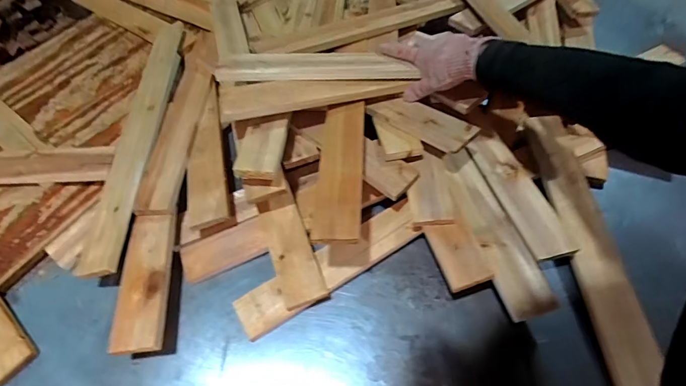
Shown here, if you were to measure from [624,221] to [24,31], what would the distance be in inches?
83.81

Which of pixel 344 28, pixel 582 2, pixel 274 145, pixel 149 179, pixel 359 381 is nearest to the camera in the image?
pixel 359 381

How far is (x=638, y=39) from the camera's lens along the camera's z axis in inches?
32.10

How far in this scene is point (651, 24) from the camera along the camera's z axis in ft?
2.66

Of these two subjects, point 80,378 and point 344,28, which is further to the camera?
point 344,28

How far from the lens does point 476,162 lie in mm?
570

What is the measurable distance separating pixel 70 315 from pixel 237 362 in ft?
0.85

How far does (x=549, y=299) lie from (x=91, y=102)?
0.88 meters

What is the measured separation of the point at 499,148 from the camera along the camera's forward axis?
1.914 ft

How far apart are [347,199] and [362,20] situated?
15.32 inches

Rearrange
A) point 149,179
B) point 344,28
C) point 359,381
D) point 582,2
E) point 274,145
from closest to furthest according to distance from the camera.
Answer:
point 359,381, point 274,145, point 149,179, point 344,28, point 582,2

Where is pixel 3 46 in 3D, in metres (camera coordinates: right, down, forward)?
(-1.376, -0.595, 1.466)

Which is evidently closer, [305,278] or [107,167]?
[305,278]

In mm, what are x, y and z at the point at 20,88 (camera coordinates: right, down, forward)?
(-679, -219, 761)

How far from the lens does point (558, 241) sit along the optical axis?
19.07 inches

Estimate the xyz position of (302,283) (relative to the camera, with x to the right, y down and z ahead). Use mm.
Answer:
(-55, 124, 495)

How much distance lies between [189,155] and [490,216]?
491mm

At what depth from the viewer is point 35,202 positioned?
60.2cm

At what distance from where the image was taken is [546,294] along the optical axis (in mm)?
455

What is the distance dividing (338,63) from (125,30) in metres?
0.62

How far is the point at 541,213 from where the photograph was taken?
51.3cm

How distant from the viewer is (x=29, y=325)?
1.674 ft

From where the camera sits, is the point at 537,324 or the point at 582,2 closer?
the point at 537,324
